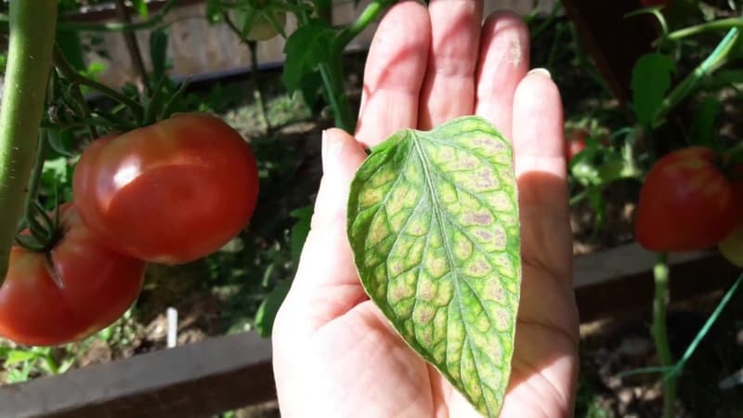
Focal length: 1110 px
Can I get the width of the ripe tomato seen at (x=167, y=188)? Reply in plain English. Answer: That'd be about 3.3 inches.
How far off is the ripe tomato seen at (x=167, y=188) from whoever took this picture? Reply in plain English. Answer: Roughly 19.8 inches from the viewpoint.
